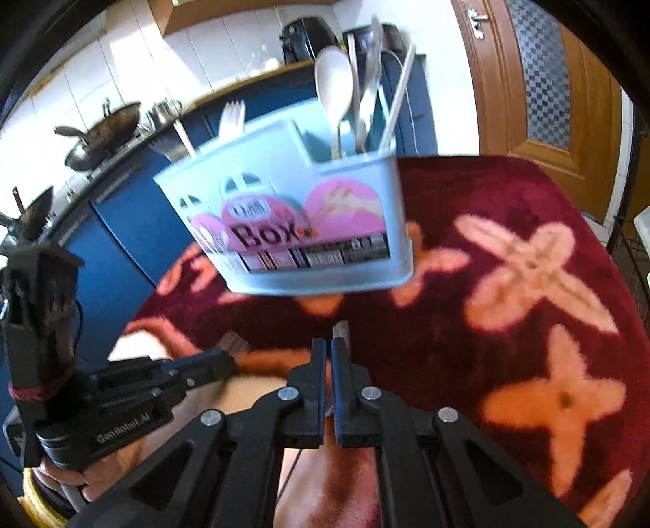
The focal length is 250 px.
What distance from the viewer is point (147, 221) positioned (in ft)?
1.737

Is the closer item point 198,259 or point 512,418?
point 512,418

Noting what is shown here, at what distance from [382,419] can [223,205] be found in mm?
165

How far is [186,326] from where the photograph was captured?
0.225m

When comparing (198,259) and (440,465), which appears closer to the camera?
(440,465)

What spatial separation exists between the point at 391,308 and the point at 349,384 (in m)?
0.099

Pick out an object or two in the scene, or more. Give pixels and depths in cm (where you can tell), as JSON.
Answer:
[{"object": "white spoon", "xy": [334, 85], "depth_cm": 13.2}, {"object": "dark red blanket", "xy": [507, 227], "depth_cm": 19.2}, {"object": "wooden door", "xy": [540, 81]}, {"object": "white fork", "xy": [231, 118], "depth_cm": 17.2}]

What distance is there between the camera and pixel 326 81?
5.24 inches

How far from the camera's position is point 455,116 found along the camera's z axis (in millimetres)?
1059

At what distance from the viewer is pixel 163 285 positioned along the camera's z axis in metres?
0.310

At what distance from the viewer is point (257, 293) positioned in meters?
0.233

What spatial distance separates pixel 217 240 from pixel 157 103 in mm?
999

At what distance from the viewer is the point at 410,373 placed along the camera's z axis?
5.27 inches

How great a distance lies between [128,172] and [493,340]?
2.448ft

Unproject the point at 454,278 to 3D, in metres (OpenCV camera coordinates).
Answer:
(0.100, -0.003, 0.175)

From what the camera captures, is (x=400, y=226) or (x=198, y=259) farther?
(x=198, y=259)

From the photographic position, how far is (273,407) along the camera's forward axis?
7.4 centimetres

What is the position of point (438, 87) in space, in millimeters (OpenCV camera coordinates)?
(640, -1110, 983)
